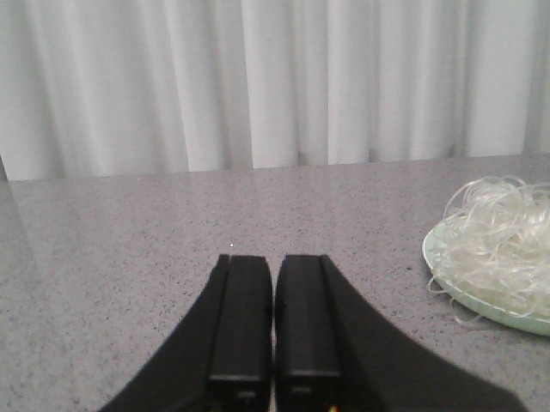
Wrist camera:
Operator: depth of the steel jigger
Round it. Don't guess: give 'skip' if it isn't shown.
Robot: skip
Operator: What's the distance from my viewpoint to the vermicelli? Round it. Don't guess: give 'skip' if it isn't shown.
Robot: About 31 centimeters.
